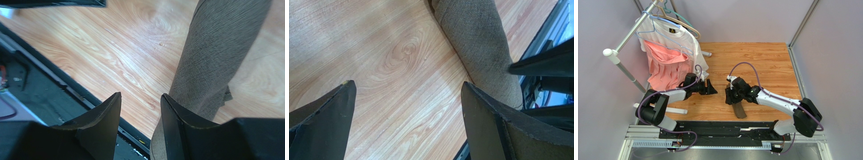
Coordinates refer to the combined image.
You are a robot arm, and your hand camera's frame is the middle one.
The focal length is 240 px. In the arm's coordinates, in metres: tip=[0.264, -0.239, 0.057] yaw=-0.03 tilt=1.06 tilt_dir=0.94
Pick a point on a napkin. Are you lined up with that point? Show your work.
Napkin: pixel (469, 17)
Spot straight below the gripper: (360, 78)
Offset right in the picture: about 0.111 m
Offset up in the picture: about 0.053 m
Picture right, in the arm's axes = (cos(yaw), sin(yaw)) = (cos(-0.03), sin(-0.03)) = (1.000, -0.030)
Picture up, in the arm's axes = (-sin(yaw), cos(yaw)) = (0.030, 1.000)
Move = offset right * picture right + offset up * picture up = 0.111 * (1.000, -0.030) + 0.053 * (0.030, 1.000) = (0.113, 0.050) m
New position = tip + move = (0.264, -0.239) + (0.113, 0.050) = (0.377, -0.189) m
Length of the move = sqrt(0.113^2 + 0.050^2) = 0.124 m
Lined up (within 0.02 m)? 0.124 >= 0.02, so no
